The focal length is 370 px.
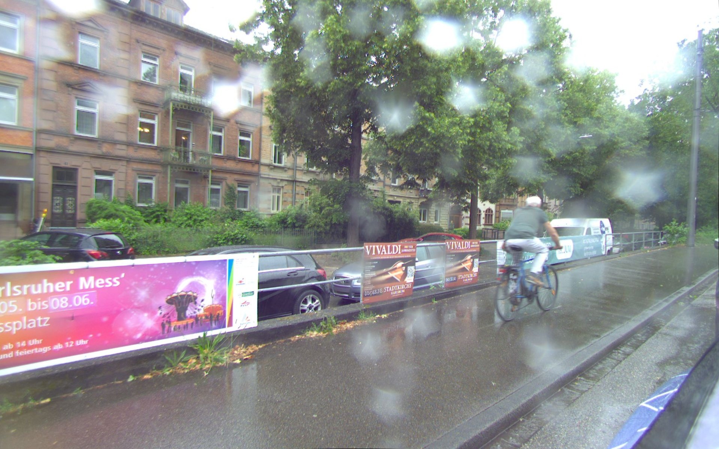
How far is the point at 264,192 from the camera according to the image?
27817 millimetres

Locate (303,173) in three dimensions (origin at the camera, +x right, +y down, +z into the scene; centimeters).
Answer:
(-409, -363, 3002)

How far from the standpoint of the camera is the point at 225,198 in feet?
84.7

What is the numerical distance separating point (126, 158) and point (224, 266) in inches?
850

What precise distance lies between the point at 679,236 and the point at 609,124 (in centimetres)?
1000

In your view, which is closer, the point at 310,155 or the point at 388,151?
the point at 310,155

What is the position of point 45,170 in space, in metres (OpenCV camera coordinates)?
(-15.99, -2.49, 19.21)

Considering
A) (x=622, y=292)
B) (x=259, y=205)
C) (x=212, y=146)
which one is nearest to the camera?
(x=622, y=292)

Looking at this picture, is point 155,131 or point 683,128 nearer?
point 155,131

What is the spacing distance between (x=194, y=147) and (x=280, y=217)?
715 centimetres

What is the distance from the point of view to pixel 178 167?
23.7 meters

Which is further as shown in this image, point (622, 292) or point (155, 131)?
point (155, 131)

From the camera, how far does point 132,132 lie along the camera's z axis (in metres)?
21.9

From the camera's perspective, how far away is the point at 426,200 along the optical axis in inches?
1627

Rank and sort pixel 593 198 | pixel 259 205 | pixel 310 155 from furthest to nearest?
1. pixel 593 198
2. pixel 259 205
3. pixel 310 155

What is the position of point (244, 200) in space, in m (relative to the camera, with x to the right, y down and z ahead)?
(-8.38, -1.47, 28.31)

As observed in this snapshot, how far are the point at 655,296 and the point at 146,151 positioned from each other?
2451cm

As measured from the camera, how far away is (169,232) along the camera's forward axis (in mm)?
16925

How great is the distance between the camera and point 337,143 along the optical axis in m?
16.6

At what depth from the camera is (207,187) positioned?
25.1 metres

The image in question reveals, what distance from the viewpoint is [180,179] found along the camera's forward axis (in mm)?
24527

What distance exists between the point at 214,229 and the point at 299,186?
1194 cm

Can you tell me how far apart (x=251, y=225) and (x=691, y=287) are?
67.8ft
